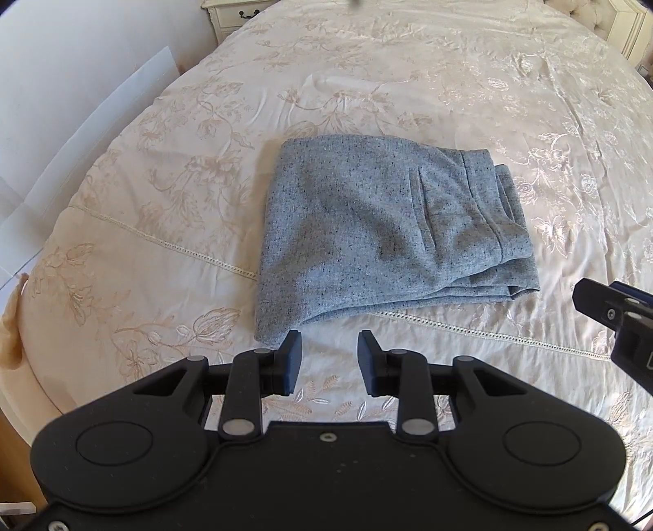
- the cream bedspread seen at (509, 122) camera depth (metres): 0.42
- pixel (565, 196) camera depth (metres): 0.36
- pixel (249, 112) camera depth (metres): 0.42
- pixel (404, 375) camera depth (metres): 0.09
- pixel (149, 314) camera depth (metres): 0.30
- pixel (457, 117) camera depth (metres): 0.42
